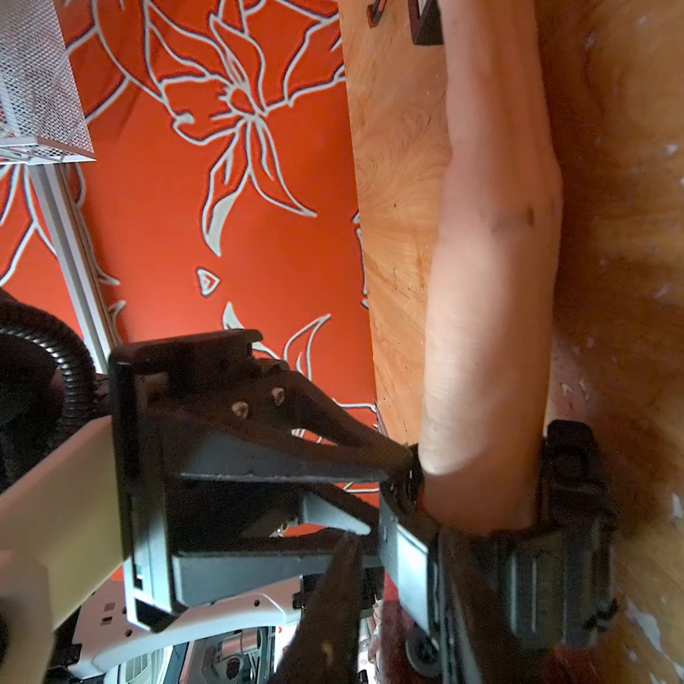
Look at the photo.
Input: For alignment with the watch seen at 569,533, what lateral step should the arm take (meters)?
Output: For the fingers to line up with the watch seen at 569,533, the hand should shift 0.043 meters to the right.
